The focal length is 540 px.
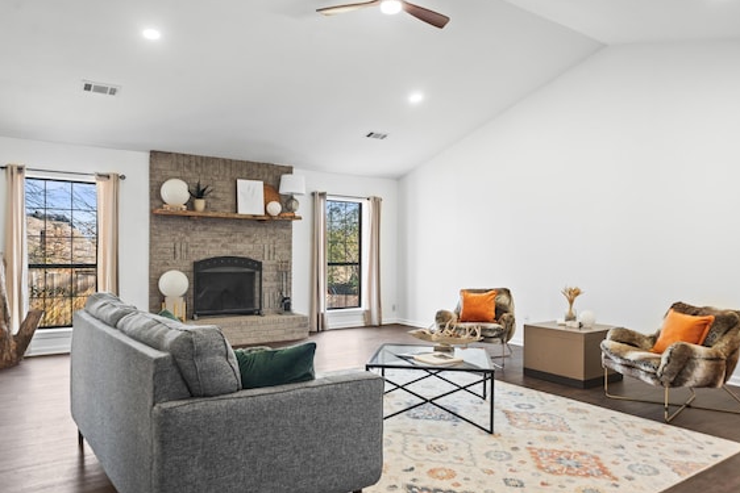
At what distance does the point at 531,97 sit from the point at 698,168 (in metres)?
2.38

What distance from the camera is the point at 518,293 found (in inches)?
287

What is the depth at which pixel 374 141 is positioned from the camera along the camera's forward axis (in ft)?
25.3

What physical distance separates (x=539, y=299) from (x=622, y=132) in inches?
89.5

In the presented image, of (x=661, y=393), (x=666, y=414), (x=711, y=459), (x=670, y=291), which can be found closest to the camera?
(x=711, y=459)

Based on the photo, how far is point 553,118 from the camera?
22.5 feet

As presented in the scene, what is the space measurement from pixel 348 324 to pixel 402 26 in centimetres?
502

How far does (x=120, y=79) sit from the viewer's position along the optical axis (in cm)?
538

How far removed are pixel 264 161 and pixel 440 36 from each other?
11.3 ft

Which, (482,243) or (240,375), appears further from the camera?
(482,243)

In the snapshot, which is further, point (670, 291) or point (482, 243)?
point (482, 243)

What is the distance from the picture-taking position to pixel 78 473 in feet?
9.97

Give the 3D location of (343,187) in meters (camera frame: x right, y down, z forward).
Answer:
(-0.44, -0.96, 8.87)

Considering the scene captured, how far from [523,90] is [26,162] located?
240 inches

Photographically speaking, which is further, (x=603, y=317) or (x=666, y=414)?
(x=603, y=317)

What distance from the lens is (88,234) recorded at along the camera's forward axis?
696cm

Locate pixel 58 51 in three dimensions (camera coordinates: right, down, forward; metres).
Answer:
(-2.74, -1.72, 4.85)

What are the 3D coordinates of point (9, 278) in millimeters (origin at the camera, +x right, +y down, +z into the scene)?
(-4068, 358, 6208)

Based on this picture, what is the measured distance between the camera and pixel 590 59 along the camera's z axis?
6.38 metres

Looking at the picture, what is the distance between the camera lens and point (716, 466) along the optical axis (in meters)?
3.14

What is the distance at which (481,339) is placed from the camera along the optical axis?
5.50 metres

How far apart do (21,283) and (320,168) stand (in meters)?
4.23

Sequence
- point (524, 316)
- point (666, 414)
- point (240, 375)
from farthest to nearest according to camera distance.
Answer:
point (524, 316) → point (666, 414) → point (240, 375)
